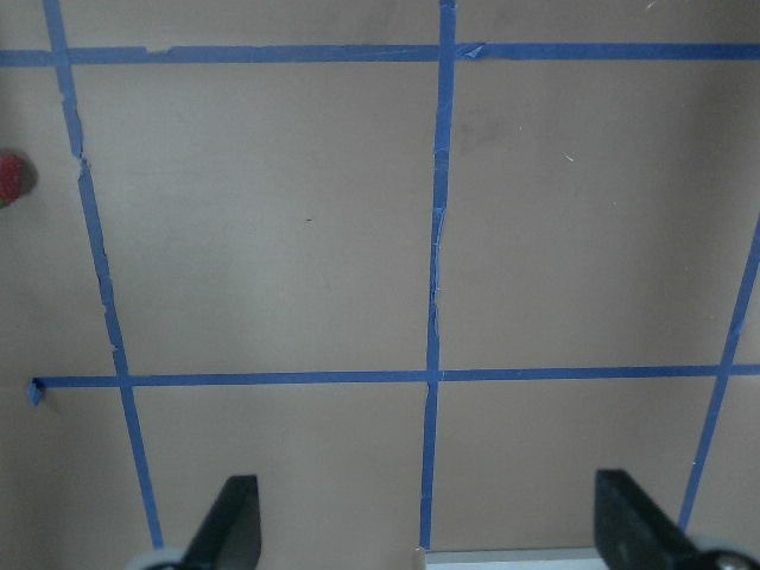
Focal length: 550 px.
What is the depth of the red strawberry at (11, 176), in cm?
36.7
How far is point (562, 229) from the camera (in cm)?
39.8
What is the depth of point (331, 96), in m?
0.36
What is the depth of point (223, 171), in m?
0.37
